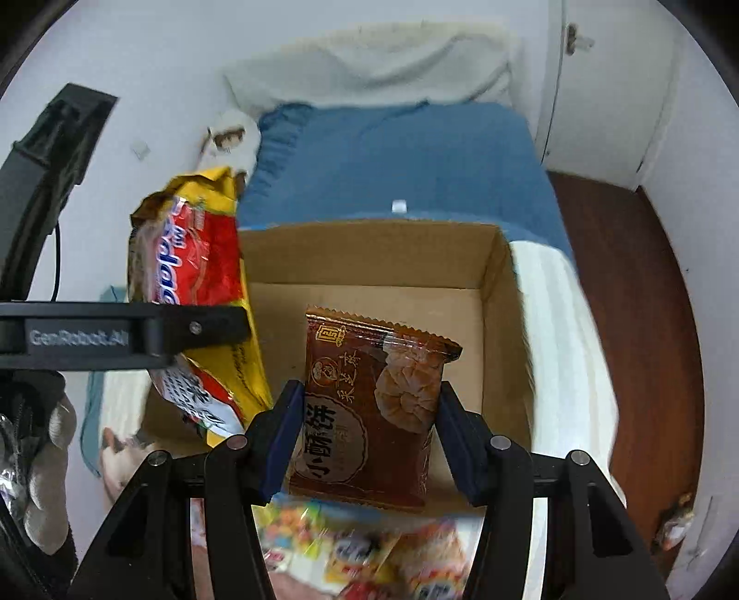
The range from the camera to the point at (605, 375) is 221 millimeters.
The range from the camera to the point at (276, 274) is 361 millimeters.
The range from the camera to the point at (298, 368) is 320 millimeters.
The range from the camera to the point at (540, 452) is 208 millimeters.
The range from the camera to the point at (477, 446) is 74 millimeters.
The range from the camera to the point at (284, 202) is 950 millimeters.
